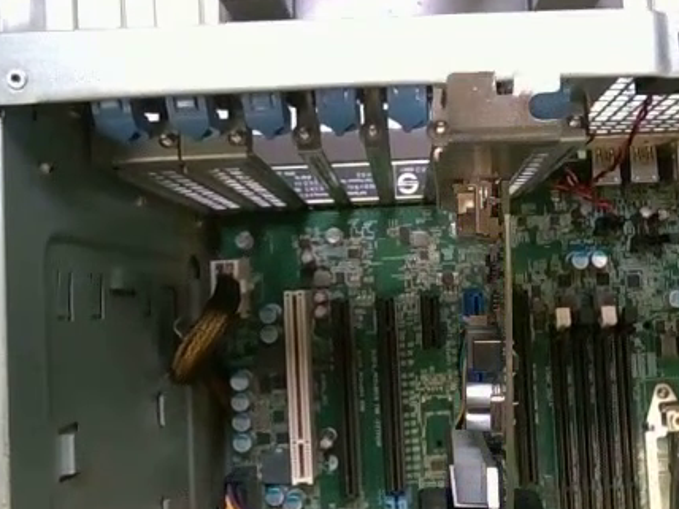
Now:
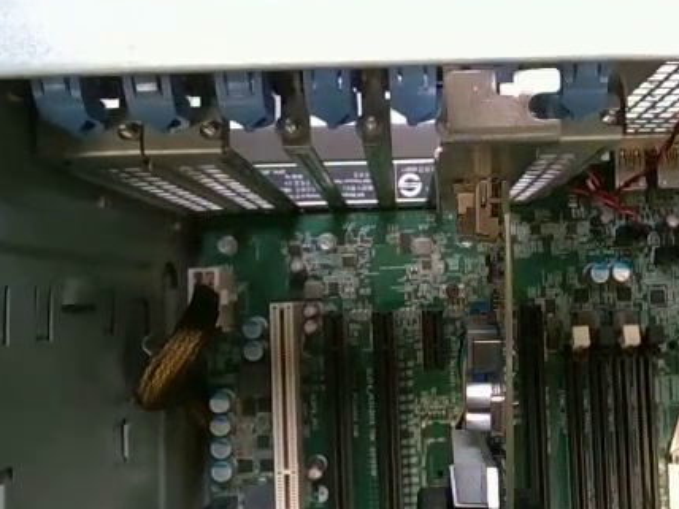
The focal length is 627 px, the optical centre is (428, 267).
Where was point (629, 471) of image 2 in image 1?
[609, 439]
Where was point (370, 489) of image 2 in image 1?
[376, 458]
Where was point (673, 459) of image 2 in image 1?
[649, 427]
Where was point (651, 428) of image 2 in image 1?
[629, 401]
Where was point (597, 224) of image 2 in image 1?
[577, 216]
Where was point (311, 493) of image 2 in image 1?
[323, 462]
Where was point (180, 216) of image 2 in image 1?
[202, 214]
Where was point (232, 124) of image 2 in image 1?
[254, 132]
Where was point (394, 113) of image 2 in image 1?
[391, 121]
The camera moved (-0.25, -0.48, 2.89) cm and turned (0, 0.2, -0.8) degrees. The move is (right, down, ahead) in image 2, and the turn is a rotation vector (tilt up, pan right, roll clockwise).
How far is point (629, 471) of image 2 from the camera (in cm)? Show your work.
In image 1: (609, 439)
Lens distortion: small
Corrected for the turn = (609, 439) rotated by (0, -0.2, 0.8) degrees = (604, 441)
Parallax in y = 441 - 471 = -30 px
Pixels from centre = 441 - 267 = 174 px
Depth = (focal length * move down - pixels from centre * move ahead) / parallax = (627 * (-0.48) - 174 * 2.89) / (-30) = (-300.96 - 502.86) / (-30) = -803.82 / (-30) = 26.8 cm
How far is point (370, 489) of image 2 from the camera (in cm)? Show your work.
In image 1: (376, 458)
Lens distortion: small
Corrected for the turn = (376, 458) rotated by (0, -0.2, 0.8) degrees = (371, 457)
Parallax in y = 457 - 489 = -32 px
Pixels from centre = 457 - 267 = 190 px
Depth = (focal length * move down - pixels from centre * move ahead) / parallax = (627 * (-0.48) - 190 * 2.89) / (-32) = (-300.96 - 549.1) / (-32) = -850.06 / (-32) = 26.6 cm
